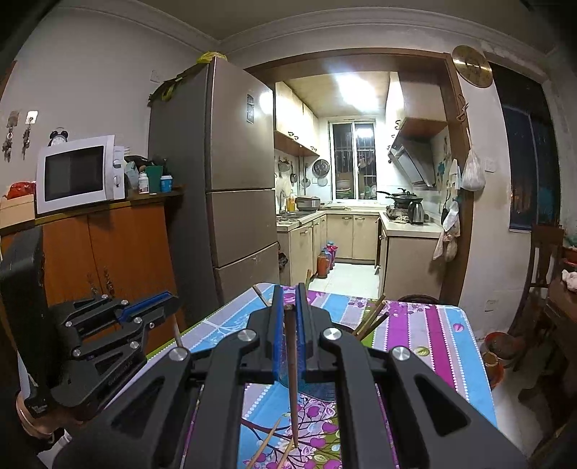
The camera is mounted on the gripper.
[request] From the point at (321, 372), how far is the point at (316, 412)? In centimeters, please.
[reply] around 36.0 centimetres
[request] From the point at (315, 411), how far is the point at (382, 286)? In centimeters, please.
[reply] around 162.9 centimetres
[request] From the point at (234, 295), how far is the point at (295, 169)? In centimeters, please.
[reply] around 269.9 centimetres
